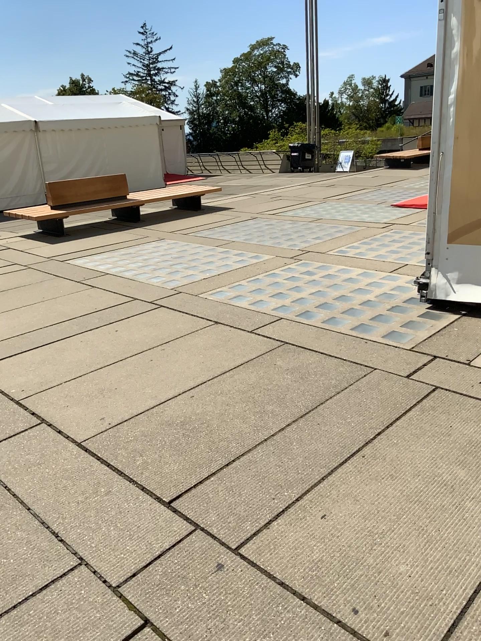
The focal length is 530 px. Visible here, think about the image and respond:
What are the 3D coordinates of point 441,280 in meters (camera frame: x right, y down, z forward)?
(1.61, -0.26, 4.25)

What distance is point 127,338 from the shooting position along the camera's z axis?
4.23 meters

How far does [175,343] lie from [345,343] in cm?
128

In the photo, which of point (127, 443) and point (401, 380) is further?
point (401, 380)

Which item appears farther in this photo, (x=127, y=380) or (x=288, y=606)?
(x=127, y=380)

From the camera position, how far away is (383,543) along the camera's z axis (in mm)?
2010

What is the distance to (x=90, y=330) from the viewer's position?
4504mm

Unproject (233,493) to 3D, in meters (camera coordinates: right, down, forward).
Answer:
(-0.03, 0.79, 2.33)

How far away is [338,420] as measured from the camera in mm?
2871

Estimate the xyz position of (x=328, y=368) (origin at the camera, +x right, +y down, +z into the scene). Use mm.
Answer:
(588, 362, 3529)

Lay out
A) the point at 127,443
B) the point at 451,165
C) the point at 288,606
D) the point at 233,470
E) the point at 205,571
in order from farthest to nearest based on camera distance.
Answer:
the point at 451,165 > the point at 127,443 > the point at 233,470 > the point at 205,571 > the point at 288,606

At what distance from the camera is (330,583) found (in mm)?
1827

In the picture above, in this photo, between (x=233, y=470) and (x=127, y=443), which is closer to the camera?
(x=233, y=470)

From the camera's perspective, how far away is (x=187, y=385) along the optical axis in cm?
337

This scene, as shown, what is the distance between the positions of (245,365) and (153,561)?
178cm

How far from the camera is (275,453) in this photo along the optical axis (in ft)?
8.54

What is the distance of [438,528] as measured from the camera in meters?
2.07

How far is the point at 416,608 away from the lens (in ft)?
5.64

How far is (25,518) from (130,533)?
481 millimetres

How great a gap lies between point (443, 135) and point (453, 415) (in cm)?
218

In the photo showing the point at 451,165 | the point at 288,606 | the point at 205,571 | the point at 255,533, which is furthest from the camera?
the point at 451,165

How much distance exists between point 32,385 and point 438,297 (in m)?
3.14

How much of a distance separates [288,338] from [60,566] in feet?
8.21
